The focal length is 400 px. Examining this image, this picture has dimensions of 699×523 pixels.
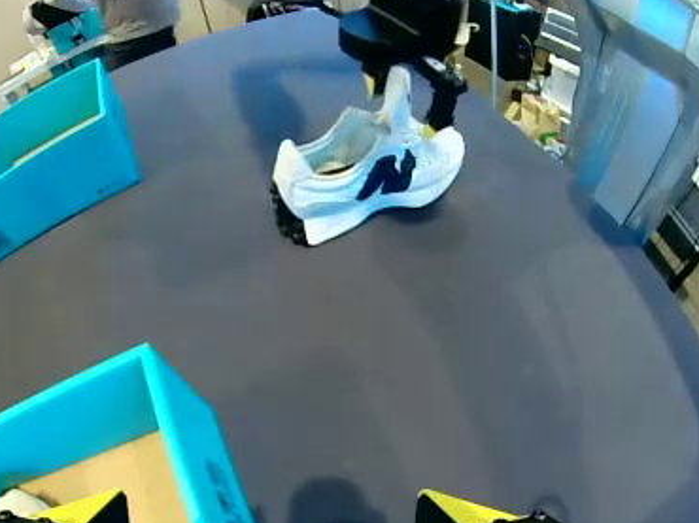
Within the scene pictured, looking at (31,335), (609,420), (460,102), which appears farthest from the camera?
(460,102)

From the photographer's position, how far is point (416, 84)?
0.757 meters

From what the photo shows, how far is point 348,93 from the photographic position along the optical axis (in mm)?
726

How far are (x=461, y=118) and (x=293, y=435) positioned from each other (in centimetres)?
60.0

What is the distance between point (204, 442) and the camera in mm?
272

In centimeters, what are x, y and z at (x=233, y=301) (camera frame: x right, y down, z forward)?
(-13.0, 4.3, 43.5)

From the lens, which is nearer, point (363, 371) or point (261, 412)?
point (261, 412)

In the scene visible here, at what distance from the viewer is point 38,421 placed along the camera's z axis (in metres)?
0.227

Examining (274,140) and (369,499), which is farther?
(274,140)

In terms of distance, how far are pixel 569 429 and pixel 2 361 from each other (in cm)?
70.6

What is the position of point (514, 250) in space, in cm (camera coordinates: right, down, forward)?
(21.4, -2.3, 48.9)

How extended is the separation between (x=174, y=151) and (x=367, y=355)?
48.4 cm

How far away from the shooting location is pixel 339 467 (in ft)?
1.067

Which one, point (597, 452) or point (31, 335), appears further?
point (31, 335)

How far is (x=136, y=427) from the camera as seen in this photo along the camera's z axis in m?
0.309

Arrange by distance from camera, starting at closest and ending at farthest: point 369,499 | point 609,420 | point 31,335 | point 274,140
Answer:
point 369,499
point 609,420
point 31,335
point 274,140

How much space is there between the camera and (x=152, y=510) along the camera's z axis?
0.927ft

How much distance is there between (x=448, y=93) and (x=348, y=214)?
0.625ft

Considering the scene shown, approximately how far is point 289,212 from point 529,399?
33.9 cm

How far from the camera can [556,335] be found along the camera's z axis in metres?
0.415

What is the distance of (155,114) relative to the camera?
2.375ft

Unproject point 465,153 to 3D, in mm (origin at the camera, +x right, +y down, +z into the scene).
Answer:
(188, -176, 610)

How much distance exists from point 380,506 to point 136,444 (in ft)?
0.807
